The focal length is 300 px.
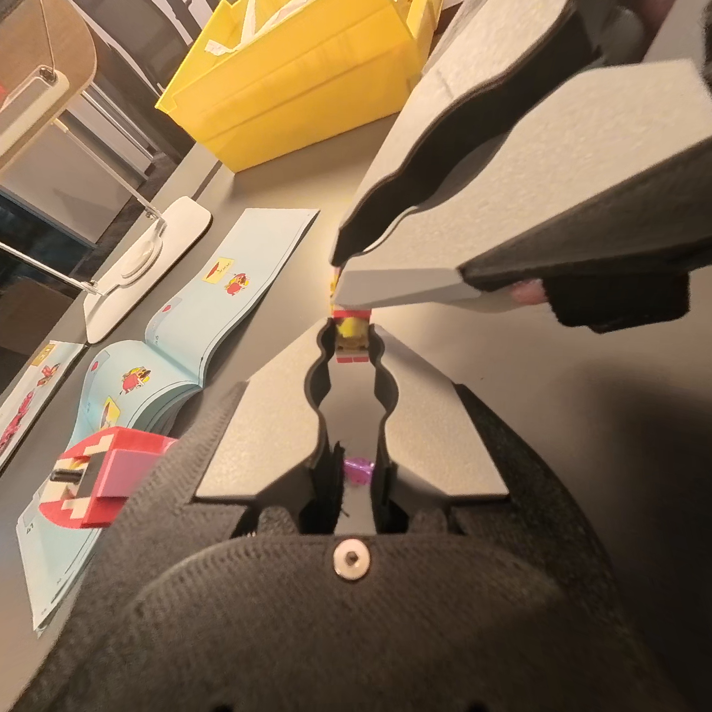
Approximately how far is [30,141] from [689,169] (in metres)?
0.493

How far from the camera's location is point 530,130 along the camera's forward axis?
2.37 inches

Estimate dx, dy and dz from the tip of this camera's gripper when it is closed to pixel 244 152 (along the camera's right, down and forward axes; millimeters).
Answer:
(-142, -244, 229)

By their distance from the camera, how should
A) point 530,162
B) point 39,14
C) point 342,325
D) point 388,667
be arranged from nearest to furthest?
point 388,667 < point 530,162 < point 342,325 < point 39,14

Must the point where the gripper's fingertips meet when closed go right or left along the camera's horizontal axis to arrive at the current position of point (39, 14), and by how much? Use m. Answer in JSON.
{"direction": "left", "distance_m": 0.303}

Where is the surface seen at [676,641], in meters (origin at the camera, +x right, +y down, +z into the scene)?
(0.098, 0.088, 0.092)

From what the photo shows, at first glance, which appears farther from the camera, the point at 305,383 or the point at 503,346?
the point at 503,346

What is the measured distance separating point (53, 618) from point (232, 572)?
28.6cm

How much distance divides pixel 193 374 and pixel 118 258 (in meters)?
0.378

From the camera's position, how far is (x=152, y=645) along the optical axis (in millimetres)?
41

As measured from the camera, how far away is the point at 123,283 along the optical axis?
404 mm

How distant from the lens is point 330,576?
0.158 ft

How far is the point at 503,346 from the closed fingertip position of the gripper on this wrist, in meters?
0.076

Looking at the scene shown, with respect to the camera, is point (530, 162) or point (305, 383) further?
point (305, 383)

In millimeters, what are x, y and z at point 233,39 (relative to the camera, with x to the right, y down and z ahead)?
(-170, -438, 414)

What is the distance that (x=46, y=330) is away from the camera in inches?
82.82

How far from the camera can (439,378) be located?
98 millimetres

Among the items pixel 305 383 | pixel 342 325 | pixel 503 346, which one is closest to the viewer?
pixel 305 383

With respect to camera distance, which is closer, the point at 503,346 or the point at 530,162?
the point at 530,162

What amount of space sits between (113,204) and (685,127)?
4.456m

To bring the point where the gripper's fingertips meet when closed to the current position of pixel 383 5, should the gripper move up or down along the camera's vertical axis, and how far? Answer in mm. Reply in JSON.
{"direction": "up", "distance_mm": 245}

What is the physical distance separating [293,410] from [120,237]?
3800 millimetres

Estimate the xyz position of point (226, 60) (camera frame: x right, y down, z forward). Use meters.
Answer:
(-0.120, -0.274, 0.276)

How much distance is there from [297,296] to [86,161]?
4.269 m

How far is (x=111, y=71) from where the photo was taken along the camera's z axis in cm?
191.2

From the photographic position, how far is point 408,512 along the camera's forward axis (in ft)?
0.245

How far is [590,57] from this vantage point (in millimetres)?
66
